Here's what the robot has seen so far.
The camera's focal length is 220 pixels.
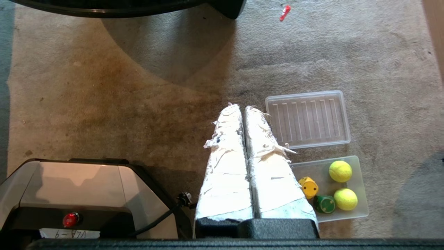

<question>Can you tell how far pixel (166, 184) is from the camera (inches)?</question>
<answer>I'd say 28.3 inches.</answer>
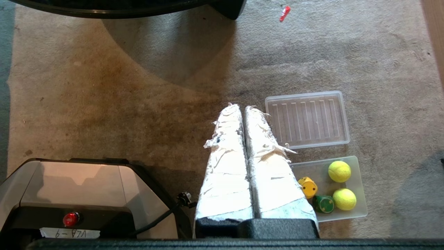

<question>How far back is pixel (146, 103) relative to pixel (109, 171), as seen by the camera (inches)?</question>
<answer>Pixel (146, 103) sits 10.5 inches further back.</answer>
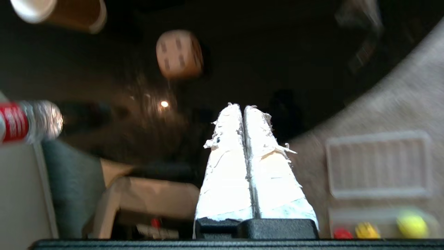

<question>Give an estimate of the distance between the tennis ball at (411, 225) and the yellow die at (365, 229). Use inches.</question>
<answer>It comes to 4.8 inches.</answer>
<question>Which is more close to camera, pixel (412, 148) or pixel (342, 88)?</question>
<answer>The closer one is pixel (342, 88).</answer>
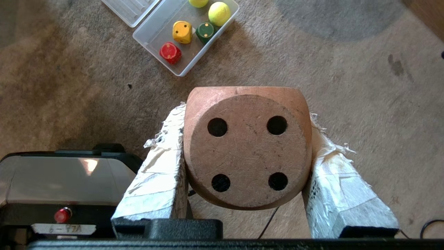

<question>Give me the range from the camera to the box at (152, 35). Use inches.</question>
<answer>The box at (152, 35) sits about 26.7 inches away.</answer>
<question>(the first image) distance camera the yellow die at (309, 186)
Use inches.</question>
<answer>Around 26.2 inches.</answer>
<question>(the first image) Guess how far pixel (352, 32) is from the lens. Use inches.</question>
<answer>Estimated at 31.4 inches.</answer>
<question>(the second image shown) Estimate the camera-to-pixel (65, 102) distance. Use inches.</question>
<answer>29.9 inches, roughly.</answer>
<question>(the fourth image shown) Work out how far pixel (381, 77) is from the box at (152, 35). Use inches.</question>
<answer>About 28.8 inches, straight-line.</answer>
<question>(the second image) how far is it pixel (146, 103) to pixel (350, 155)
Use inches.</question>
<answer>~27.8 inches</answer>
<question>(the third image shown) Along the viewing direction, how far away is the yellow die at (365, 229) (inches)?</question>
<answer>The yellow die at (365, 229) sits about 26.5 inches away.</answer>
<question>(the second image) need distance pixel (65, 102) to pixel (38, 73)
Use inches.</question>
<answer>I get 6.0 inches.</answer>
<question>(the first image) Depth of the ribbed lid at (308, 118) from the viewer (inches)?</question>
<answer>About 29.3 inches.</answer>
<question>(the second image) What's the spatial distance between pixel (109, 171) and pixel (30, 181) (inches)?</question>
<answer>I'd say 6.9 inches.</answer>
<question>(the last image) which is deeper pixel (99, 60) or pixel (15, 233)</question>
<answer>Pixel (99, 60).</answer>
